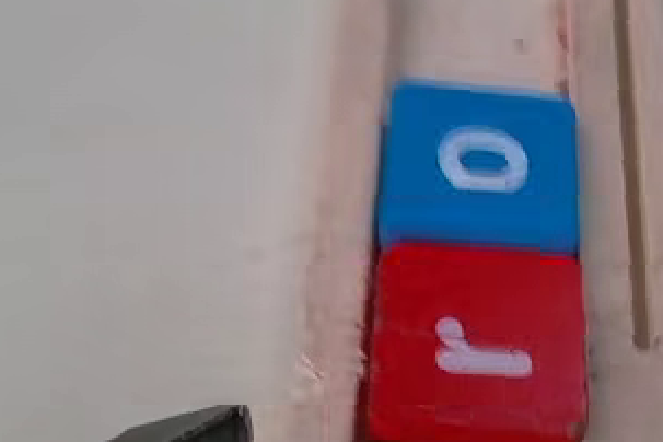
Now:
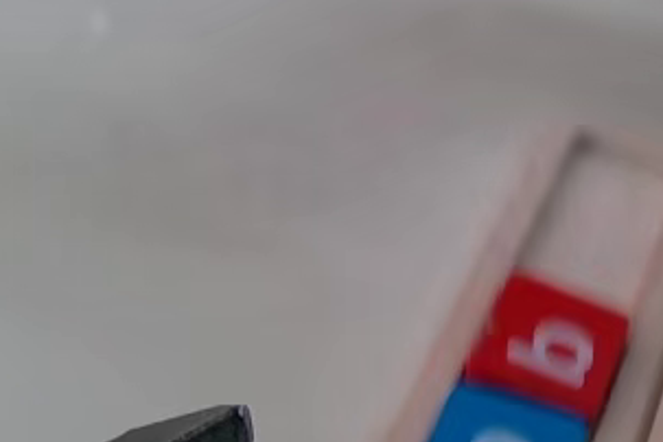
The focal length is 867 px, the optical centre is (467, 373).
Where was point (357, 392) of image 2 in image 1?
[258, 135]
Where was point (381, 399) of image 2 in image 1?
[293, 136]
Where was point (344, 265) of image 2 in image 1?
out of view
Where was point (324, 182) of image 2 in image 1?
out of view
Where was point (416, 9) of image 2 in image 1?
out of view
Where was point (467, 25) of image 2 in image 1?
out of view
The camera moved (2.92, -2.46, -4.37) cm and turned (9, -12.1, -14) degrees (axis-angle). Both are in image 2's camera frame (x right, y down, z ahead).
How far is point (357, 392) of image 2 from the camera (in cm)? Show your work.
Match in image 1: (258, 135)
Lens distortion: small
With the camera's turn undone = (258, 135) rotated by (-9, 12.1, 14) degrees = (491, 260)
Shift in x = 491 − 357 = 134 px
Pixels from centre = 491 − 467 = 24 px
Depth = (focal length × move right − pixels from centre × move ahead) / shift = (867 × 2.92 − 24 × (-4.37)) / 134 = (2531.64 − (-104.88)) / 134 = 2636.52 / 134 = 19.7 cm
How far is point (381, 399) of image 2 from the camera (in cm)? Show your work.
Match in image 1: (293, 136)
Lens distortion: small
With the camera's turn undone = (293, 136) rotated by (-9, 12.1, 14) degrees = (523, 267)
Shift in x = 523 − 381 = 142 px
Pixels from centre = 523 − 467 = 56 px
Depth = (focal length × move right − pixels from centre × move ahead) / shift = (867 × 2.92 − 56 × (-4.37)) / 142 = (2531.64 − (-244.72)) / 142 = 2776.36 / 142 = 19.6 cm
